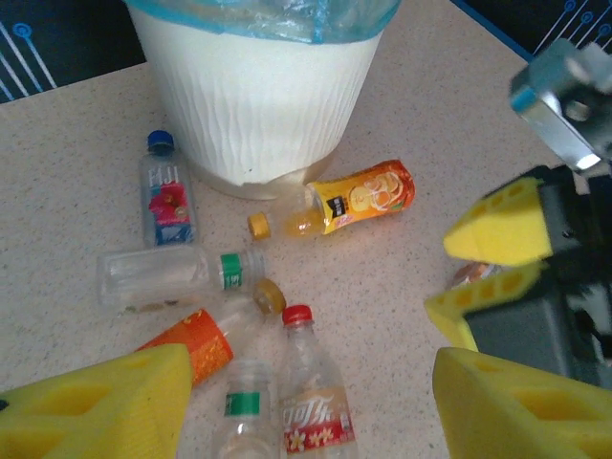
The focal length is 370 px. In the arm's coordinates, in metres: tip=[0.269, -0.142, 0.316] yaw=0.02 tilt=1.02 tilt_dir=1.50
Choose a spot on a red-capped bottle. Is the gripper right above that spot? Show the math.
Red-capped bottle: pixel (308, 396)
Where the gripper would land: (267, 424)
Gap right in the picture ≈ 0.032 m
Gap up in the picture ≈ 0.021 m
Picture right, in the arm's axes = (cos(yaw), sin(yaw)) = (cos(0.02), sin(0.02)) = (1.000, 0.020)
Picture up, in the arm's axes = (-sin(yaw), cos(yaw)) = (-0.020, 1.000)
Move = gap right · picture right + gap up · picture up = 0.032 · (1.000, 0.020) + 0.021 · (-0.020, 1.000) = (0.032, 0.022) m
New position = tip + move = (0.269, -0.142) + (0.032, 0.022) = (0.301, -0.120) m
Distance to move = √(0.032² + 0.022²) = 0.039 m
Lined up (within 0.02 m)? 0.039 ≥ 0.02, so no
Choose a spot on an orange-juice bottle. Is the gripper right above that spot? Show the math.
Orange-juice bottle: pixel (356, 198)
Where the gripper would land: (267, 424)
Gap right in the picture ≈ 0.086 m
Gap up in the picture ≈ 0.231 m
Picture right, in the arm's axes = (cos(yaw), sin(yaw)) = (cos(0.02), sin(0.02)) = (1.000, 0.020)
Picture up, in the arm's axes = (-sin(yaw), cos(yaw)) = (-0.020, 1.000)
Move = gap right · picture right + gap up · picture up = 0.086 · (1.000, 0.020) + 0.231 · (-0.020, 1.000) = (0.081, 0.233) m
New position = tip + move = (0.269, -0.142) + (0.081, 0.233) = (0.350, 0.091) m
Distance to move = √(0.081² + 0.233²) = 0.247 m
Lined up (within 0.02 m)? 0.247 ≥ 0.02, so no
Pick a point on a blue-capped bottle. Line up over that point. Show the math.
Blue-capped bottle: pixel (167, 189)
Where the gripper would land: (267, 424)
Gap right in the picture ≈ -0.124 m
Gap up in the picture ≈ 0.223 m
Picture right, in the arm's axes = (cos(yaw), sin(yaw)) = (cos(0.02), sin(0.02)) = (1.000, 0.020)
Picture up, in the arm's axes = (-sin(yaw), cos(yaw)) = (-0.020, 1.000)
Move = gap right · picture right + gap up · picture up = -0.124 · (1.000, 0.020) + 0.223 · (-0.020, 1.000) = (-0.128, 0.221) m
New position = tip + move = (0.269, -0.142) + (-0.128, 0.221) = (0.141, 0.079) m
Distance to move = √((-0.128)² + 0.221²) = 0.255 m
Lined up before moving (within 0.02 m)? 0.255 ≥ 0.02, so no
